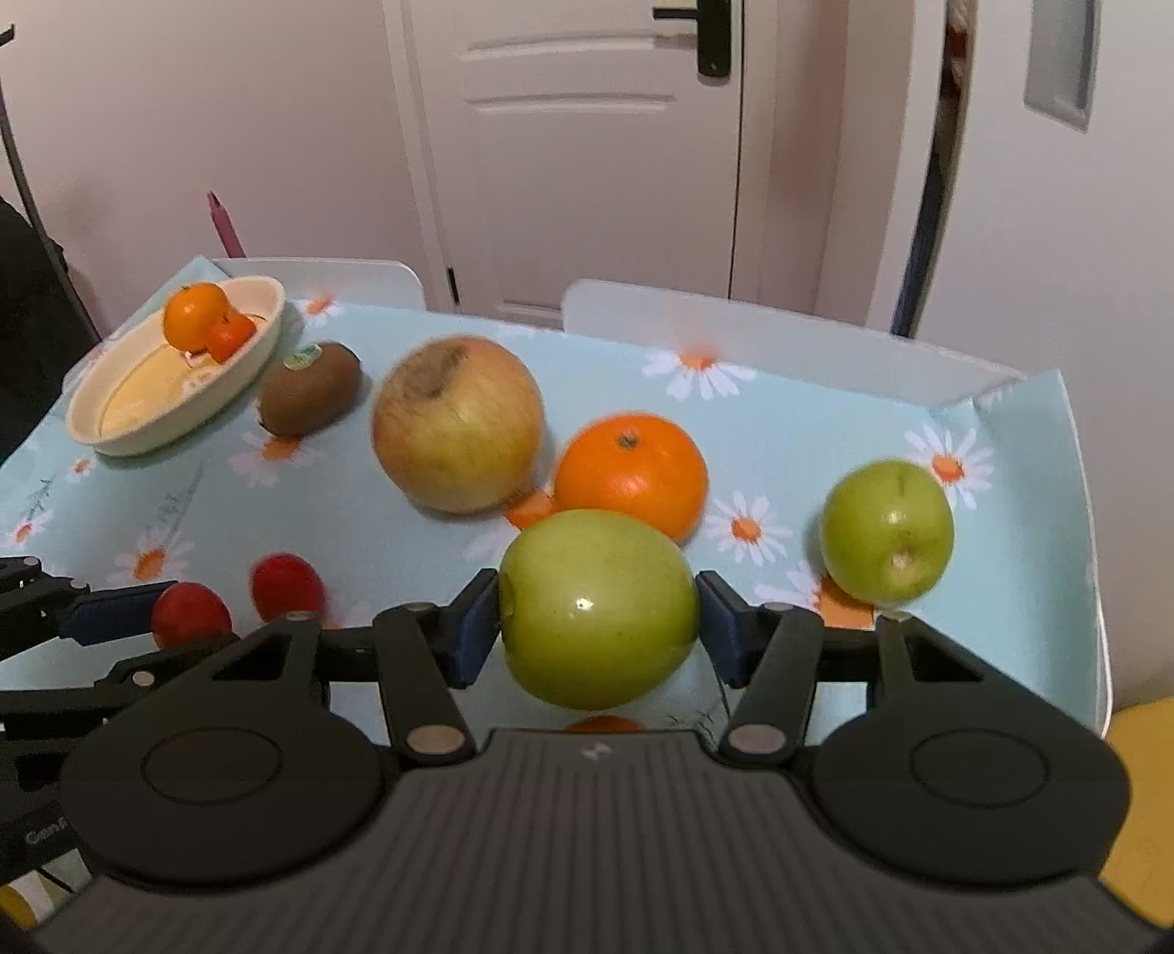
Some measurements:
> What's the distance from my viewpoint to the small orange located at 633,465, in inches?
7.5
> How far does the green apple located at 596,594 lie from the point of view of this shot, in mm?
114
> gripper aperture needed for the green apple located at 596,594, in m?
0.046
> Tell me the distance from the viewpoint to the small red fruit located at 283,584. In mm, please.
172
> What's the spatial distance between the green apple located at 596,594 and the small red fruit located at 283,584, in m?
0.129
